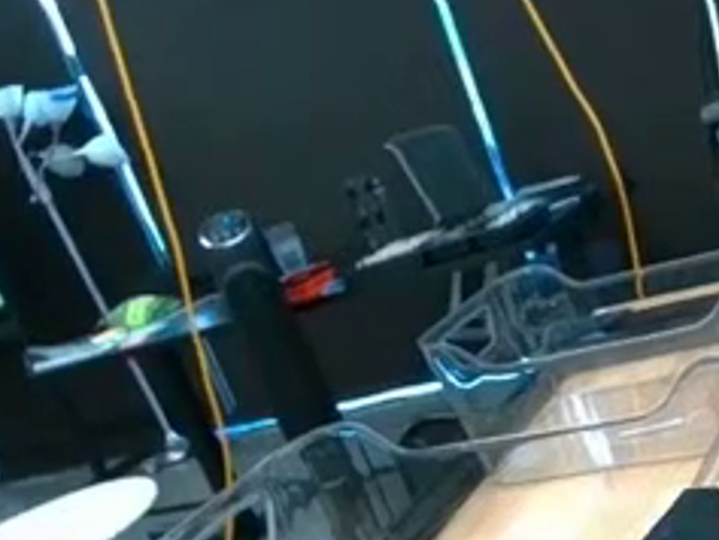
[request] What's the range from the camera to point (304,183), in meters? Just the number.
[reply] 3.368
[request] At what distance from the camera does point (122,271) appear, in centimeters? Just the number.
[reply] 394.2
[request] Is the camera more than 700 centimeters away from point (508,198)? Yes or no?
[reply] No
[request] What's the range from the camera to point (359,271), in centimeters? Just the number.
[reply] 254.6
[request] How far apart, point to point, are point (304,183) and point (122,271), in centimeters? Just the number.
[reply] 93.4
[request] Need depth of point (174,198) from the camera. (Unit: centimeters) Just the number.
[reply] 365.4
